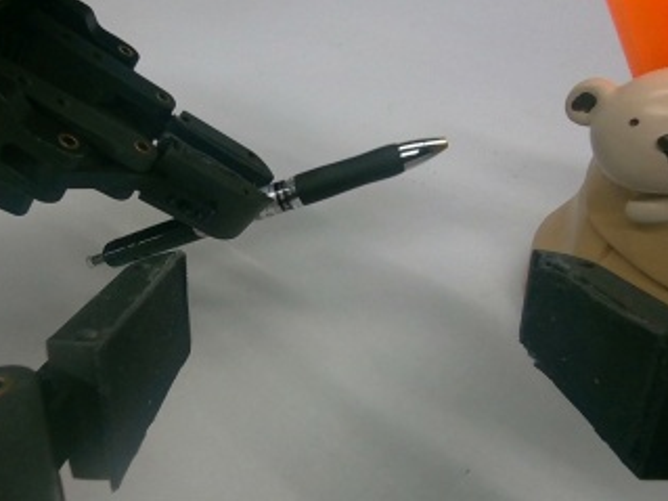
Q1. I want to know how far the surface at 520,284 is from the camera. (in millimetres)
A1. ~180 mm

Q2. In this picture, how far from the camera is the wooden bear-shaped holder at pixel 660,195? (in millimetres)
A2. ~99 mm

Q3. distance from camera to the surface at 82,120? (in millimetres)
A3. ~117 mm

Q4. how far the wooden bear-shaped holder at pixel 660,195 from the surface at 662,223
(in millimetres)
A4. ~6 mm

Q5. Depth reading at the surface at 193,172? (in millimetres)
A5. ~140 mm

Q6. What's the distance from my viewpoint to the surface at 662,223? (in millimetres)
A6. ~101 mm

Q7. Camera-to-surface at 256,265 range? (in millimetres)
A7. ~205 mm

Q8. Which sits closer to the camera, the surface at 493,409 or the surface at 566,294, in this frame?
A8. The surface at 566,294

